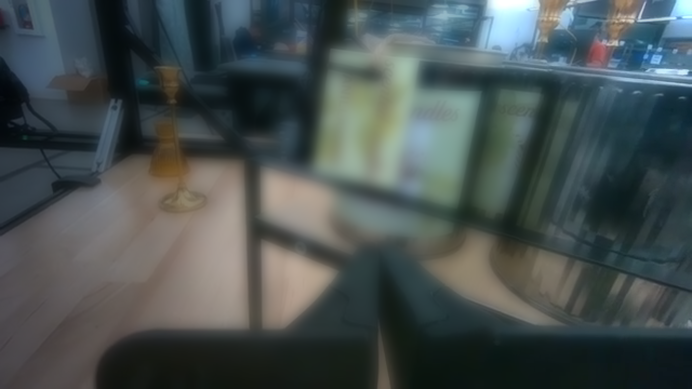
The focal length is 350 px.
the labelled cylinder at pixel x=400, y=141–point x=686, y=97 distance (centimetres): 8.8
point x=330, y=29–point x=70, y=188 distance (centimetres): 48.9
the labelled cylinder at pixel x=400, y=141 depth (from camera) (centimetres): 13.8
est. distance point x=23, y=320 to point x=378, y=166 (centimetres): 34.9
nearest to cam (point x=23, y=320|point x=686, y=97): point x=686, y=97
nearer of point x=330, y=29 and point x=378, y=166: point x=378, y=166
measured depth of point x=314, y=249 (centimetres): 17.7
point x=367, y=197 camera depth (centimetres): 15.0
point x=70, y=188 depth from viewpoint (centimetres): 54.3
